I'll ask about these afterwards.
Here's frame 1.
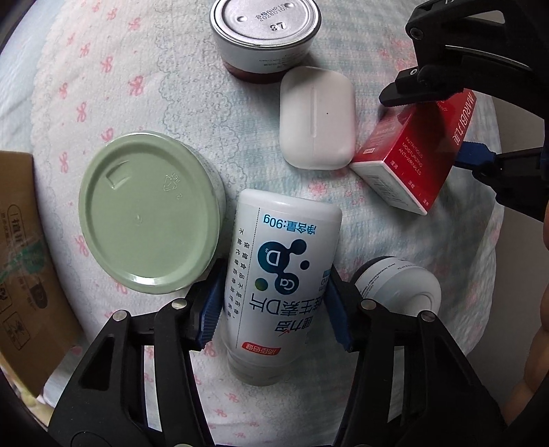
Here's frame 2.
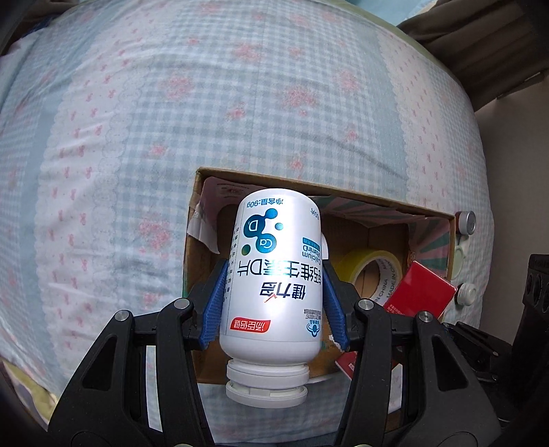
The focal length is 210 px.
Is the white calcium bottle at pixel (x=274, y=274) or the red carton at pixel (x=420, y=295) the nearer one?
The white calcium bottle is in front.
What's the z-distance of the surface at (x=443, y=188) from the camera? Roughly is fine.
That's 13in.
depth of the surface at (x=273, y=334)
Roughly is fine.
I'd say 3in.
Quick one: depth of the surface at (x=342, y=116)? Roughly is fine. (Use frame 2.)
I'd say 11in.
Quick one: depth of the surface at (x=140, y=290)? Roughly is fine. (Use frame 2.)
The camera is 8in from the surface at (x=140, y=290).
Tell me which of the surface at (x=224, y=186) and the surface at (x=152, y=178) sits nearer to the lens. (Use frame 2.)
The surface at (x=224, y=186) sits closer.
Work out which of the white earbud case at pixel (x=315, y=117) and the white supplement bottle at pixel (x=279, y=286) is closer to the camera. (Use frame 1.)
The white supplement bottle is nearer.
